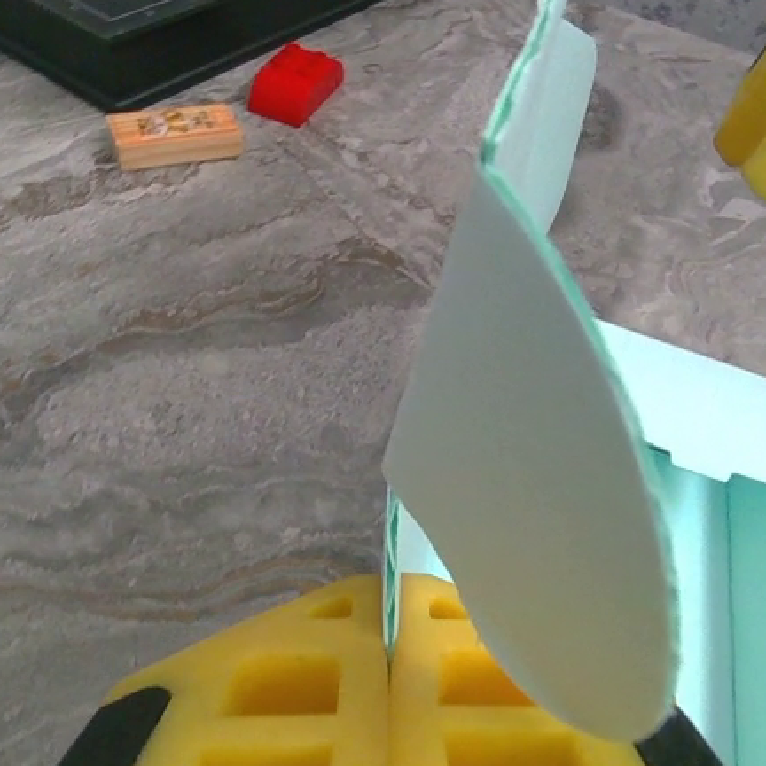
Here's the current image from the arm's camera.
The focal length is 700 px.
Input: Going left to right through the image, is the red block at (298, 80) the first of the red block at (298, 80) and the small wooden block at (179, 133) you would count?
Output: No.
Input: After turning the image 90 degrees counterclockwise, is the small wooden block at (179, 133) above or below the red block at (298, 80)?
Output: Below.
